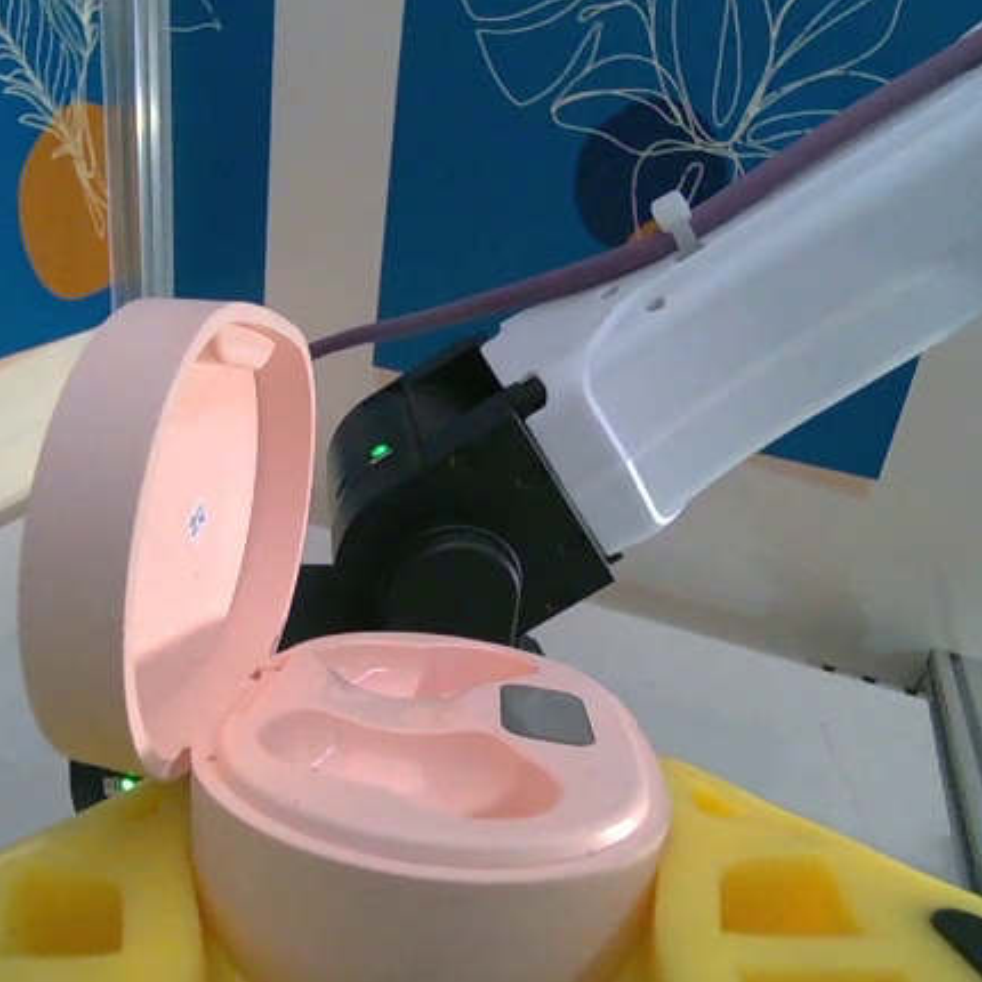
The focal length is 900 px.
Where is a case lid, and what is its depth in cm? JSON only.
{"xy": [172, 483], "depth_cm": 8.2}
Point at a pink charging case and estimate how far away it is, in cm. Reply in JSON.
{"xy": [414, 830], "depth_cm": 6.2}
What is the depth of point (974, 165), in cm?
20.6
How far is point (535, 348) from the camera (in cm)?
23.5
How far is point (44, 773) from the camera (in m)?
0.49
